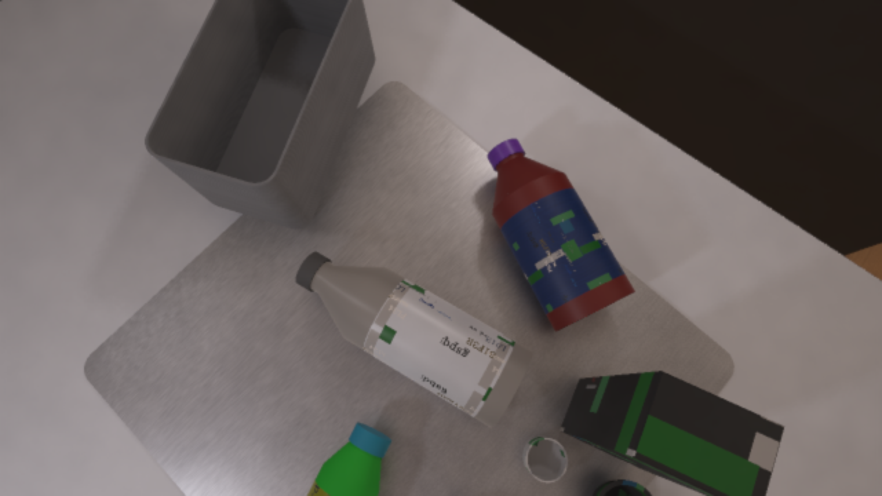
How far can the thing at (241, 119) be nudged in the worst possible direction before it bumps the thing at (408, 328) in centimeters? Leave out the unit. 4
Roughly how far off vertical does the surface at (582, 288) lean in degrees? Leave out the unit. 73
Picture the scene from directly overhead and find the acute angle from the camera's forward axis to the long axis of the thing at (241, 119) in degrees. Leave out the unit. 20
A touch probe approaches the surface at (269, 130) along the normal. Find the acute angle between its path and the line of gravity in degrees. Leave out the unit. 0
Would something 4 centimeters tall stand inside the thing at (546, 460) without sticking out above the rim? No
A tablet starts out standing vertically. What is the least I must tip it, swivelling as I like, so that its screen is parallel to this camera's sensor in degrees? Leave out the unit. 74
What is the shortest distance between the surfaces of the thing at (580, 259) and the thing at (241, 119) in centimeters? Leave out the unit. 13
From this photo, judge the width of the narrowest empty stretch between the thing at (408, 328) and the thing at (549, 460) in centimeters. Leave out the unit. 3
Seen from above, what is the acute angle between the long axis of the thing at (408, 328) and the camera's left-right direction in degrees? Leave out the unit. 30
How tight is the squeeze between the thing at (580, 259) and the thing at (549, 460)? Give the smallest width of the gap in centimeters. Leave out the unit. 8
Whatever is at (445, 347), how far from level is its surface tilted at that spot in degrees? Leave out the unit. 2
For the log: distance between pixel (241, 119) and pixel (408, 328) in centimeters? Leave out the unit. 27
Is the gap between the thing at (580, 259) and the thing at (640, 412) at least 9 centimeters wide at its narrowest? No
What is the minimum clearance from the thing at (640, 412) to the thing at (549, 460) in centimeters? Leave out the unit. 1
